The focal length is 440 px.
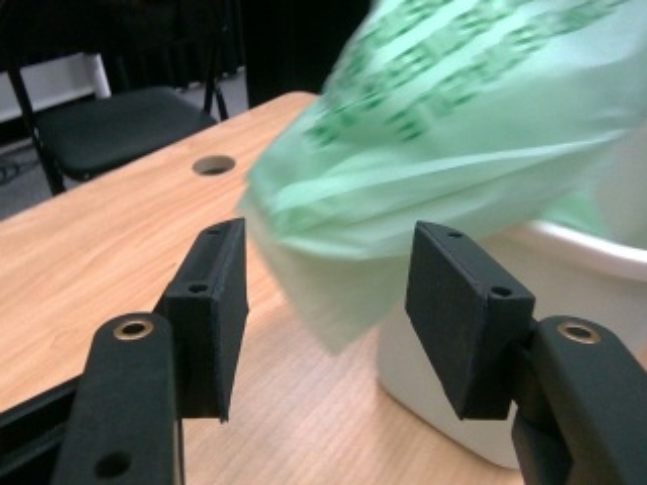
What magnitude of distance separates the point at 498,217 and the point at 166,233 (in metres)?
0.325

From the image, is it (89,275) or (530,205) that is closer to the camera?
(530,205)

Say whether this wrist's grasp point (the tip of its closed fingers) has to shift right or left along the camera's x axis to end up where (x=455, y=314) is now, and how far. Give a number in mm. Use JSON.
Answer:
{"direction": "right", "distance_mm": 24}

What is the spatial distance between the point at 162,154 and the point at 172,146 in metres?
0.022

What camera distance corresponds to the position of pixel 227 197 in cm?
44.7

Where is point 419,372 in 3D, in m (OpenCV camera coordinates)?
(0.051, 0.070, 0.240)

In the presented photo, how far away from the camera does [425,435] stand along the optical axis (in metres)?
0.253

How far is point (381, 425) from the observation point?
25.7 centimetres

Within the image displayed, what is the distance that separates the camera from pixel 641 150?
0.221 meters

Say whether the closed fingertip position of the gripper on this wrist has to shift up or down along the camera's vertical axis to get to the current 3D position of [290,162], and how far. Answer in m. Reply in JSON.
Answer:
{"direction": "up", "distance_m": 0.034}

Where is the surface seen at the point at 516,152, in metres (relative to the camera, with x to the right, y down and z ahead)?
(0.060, -0.028, 0.142)

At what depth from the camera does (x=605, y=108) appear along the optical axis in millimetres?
143

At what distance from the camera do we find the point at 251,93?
154.5 cm

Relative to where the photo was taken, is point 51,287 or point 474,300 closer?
point 474,300

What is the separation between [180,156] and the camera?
0.520 m

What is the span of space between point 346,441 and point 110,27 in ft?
2.738

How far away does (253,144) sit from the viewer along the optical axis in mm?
547

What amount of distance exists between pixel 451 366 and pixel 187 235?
0.347 metres

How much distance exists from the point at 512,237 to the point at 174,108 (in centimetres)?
110.8

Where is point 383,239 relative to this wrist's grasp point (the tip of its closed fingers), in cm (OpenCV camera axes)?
(1.8, -0.9, 2.4)

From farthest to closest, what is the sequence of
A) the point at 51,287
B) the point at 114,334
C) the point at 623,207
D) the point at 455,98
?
the point at 51,287, the point at 623,207, the point at 455,98, the point at 114,334

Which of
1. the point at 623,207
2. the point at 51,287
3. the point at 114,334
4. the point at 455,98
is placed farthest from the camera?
the point at 51,287

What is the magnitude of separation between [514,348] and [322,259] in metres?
0.077

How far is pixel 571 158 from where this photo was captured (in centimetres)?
14.4

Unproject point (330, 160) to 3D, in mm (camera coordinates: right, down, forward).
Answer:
(2, -27, 145)

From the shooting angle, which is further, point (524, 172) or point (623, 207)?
point (623, 207)

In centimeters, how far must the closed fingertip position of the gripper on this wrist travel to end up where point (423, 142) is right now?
5.7
